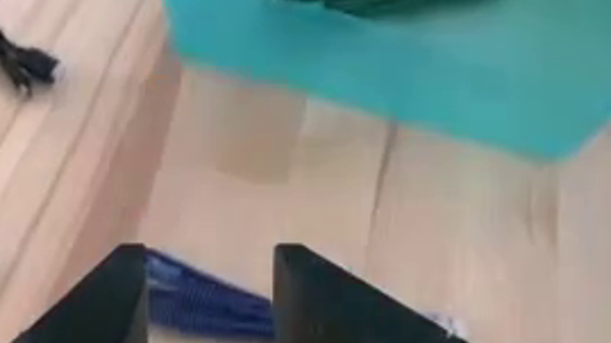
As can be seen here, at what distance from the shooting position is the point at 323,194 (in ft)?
1.30

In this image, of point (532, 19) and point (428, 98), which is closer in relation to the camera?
point (428, 98)

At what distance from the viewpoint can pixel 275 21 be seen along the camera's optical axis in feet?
1.30

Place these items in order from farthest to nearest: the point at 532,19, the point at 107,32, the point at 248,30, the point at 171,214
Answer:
the point at 532,19 > the point at 107,32 > the point at 248,30 > the point at 171,214

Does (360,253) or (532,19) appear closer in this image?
(360,253)

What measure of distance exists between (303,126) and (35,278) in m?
0.17

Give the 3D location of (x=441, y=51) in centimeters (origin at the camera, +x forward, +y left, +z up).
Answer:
(38.8, -6.5, 6.0)

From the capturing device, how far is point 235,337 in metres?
0.34

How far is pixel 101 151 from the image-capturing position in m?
0.39

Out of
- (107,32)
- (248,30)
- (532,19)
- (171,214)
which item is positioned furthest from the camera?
(532,19)

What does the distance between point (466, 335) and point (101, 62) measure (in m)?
0.25

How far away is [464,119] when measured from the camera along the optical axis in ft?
1.39

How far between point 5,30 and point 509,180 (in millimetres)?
304

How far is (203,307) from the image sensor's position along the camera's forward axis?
0.33 metres

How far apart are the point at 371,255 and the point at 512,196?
0.294ft

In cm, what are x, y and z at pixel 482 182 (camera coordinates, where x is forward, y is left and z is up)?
(42.0, -9.1, -0.6)

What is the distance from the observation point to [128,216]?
0.36 metres

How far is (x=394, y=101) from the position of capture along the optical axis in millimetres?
425

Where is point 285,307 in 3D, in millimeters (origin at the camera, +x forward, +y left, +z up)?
(101, 3, -18)

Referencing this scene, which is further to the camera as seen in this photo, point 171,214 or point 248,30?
point 248,30

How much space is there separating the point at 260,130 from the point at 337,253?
0.277ft

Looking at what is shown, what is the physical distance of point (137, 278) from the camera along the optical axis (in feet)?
0.30
